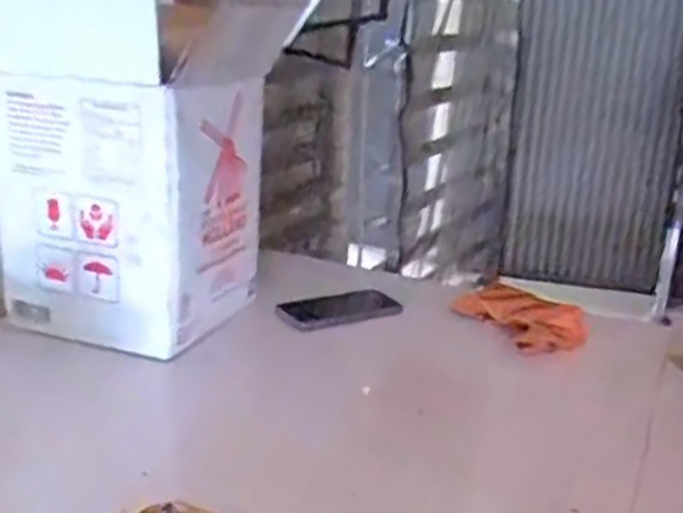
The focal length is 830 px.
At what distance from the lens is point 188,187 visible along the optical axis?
0.94 meters

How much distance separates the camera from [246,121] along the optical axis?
1.06 m

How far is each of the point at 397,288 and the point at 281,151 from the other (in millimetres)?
663

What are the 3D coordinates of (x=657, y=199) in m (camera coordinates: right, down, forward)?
(1.008, -0.180, 2.657)

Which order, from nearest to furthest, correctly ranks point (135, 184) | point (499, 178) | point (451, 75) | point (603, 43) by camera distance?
point (135, 184), point (451, 75), point (499, 178), point (603, 43)

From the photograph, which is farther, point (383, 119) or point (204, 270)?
point (383, 119)

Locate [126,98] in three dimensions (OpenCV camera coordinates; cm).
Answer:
(-22.9, -16.8, 88.5)

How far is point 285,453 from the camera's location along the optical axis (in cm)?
102.0

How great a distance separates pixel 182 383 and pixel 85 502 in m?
0.18

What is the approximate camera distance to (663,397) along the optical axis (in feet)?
3.31

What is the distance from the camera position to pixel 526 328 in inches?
43.10

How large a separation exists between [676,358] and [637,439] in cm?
10.8

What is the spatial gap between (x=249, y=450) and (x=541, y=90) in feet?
5.79

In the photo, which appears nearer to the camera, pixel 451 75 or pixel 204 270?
pixel 204 270

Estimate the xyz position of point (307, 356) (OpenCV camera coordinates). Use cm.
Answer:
(-4.6, 13.2, 110.0)

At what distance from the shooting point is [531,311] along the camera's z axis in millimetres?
1119

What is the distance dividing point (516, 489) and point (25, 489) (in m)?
0.59

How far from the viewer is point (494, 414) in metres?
1.07

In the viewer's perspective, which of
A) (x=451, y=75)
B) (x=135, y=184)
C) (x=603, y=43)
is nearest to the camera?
(x=135, y=184)

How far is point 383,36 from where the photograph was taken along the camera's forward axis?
3.861 feet

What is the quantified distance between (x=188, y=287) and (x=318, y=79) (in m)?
0.87

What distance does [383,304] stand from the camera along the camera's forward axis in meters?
1.18

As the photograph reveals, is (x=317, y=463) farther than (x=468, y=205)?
No
